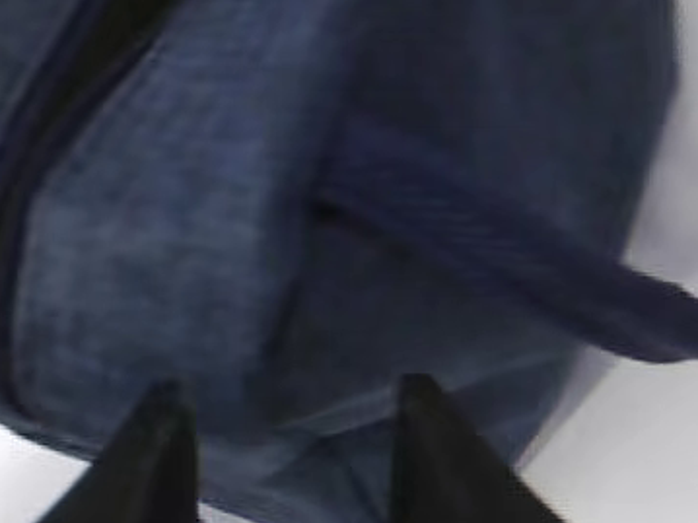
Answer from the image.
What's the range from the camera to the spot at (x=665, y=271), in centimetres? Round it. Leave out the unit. 31
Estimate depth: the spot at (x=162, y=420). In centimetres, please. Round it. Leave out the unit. 10
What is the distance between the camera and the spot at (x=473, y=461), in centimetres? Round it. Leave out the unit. 10
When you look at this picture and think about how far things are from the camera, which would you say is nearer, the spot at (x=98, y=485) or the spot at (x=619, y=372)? spot at (x=98, y=485)
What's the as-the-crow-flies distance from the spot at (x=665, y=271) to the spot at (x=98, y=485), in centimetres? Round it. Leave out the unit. 25
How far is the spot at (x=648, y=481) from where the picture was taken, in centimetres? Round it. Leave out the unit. 28
